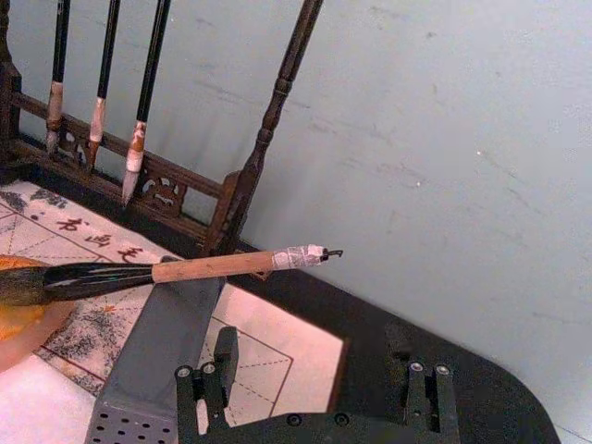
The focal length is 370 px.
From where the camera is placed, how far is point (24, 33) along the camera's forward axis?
0.450 meters

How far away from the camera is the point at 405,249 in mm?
414

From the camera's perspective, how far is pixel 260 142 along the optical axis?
292mm

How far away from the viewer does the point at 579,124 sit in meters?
0.326

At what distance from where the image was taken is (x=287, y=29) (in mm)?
365

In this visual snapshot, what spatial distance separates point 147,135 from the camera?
455 mm

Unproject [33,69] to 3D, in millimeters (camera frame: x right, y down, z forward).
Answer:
(-335, -197, 464)

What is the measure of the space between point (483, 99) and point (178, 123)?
1.091ft

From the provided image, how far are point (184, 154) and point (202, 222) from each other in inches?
3.51

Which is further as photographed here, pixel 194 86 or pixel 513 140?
pixel 194 86

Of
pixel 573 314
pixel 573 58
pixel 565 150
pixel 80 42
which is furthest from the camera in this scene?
pixel 80 42

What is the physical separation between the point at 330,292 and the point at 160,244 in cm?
20.1

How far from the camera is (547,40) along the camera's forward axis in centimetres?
31.1

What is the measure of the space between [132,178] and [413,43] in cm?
28.5

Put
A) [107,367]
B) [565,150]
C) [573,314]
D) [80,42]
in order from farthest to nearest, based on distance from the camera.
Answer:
[80,42] → [573,314] → [565,150] → [107,367]

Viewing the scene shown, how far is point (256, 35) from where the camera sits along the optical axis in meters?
0.376

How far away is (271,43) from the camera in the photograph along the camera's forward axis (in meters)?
0.375

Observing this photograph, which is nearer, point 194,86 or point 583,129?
point 583,129

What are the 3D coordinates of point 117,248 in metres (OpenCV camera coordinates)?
(-0.176, 0.026, 0.360)

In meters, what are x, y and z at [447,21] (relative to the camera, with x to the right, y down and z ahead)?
(0.138, -0.181, 0.326)

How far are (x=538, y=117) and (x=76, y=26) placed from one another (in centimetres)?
51.3

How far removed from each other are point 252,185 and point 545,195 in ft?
0.936

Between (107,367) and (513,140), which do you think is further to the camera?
(513,140)
